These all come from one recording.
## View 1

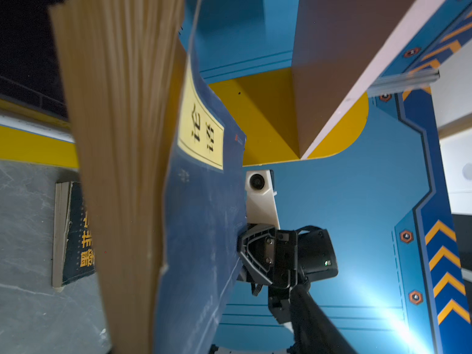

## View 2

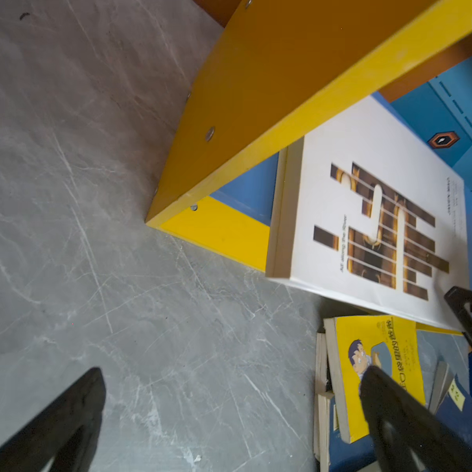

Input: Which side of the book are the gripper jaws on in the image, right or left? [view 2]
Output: left
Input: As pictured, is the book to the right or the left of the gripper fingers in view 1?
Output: left
